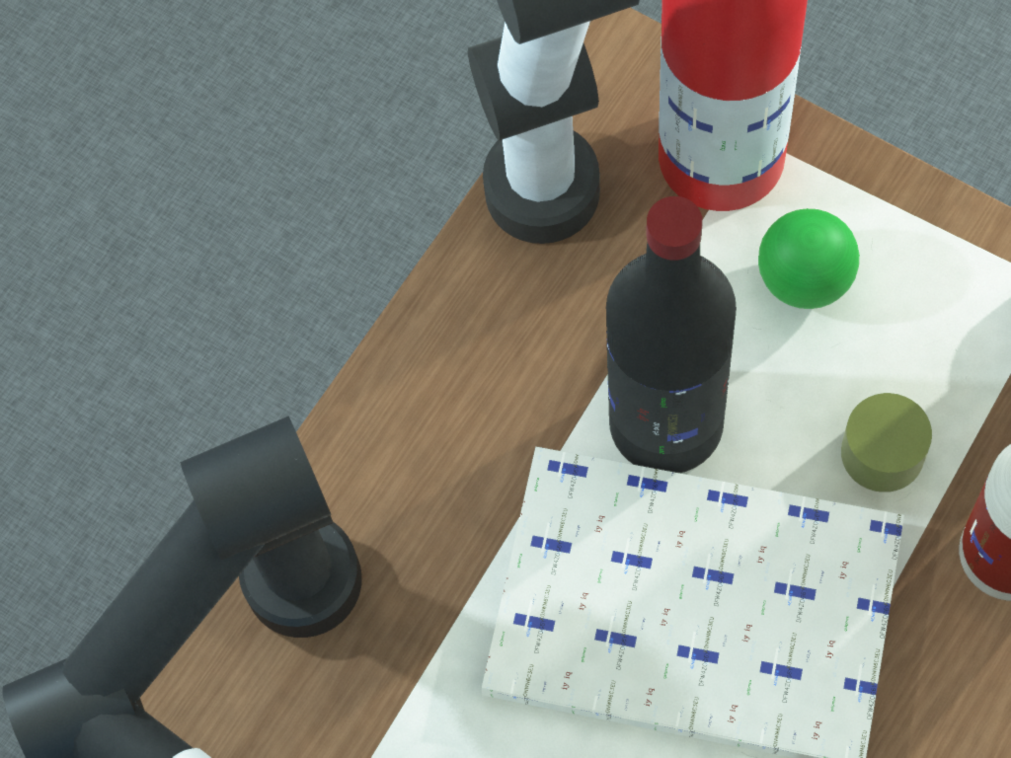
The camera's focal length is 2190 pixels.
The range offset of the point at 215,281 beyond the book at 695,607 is 0.83 meters.
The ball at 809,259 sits 1.42 meters from the camera.
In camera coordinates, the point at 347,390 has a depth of 1.47 meters.
